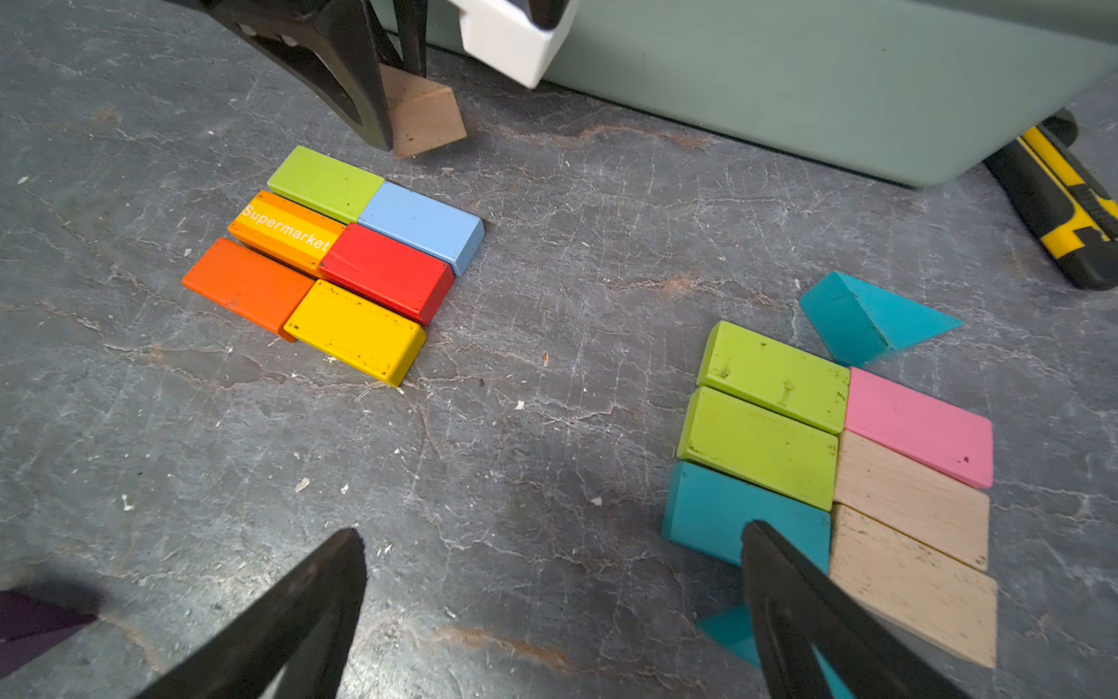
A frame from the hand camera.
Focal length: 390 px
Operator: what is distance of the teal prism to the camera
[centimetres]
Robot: 17.2
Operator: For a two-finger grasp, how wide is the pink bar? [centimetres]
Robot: 2.9
